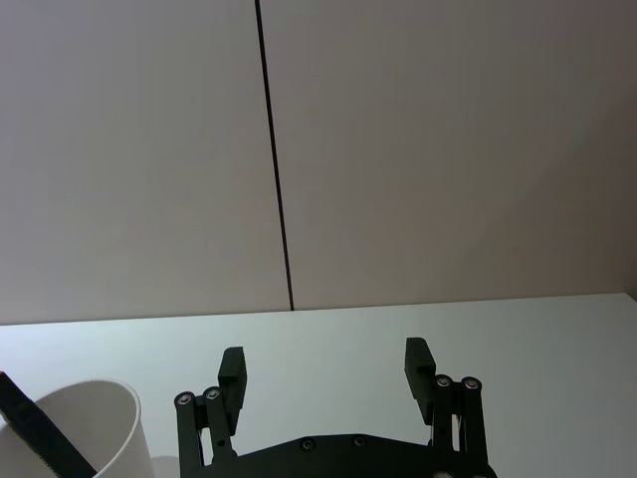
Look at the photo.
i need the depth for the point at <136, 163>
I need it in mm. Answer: 420 mm.
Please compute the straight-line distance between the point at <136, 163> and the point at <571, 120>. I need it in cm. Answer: 45.2 cm.
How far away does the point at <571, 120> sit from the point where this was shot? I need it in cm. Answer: 38.9 cm.
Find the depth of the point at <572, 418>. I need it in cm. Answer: 35.9 cm.
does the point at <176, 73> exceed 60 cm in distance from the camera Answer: No.
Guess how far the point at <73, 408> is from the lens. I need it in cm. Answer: 27.4 cm.
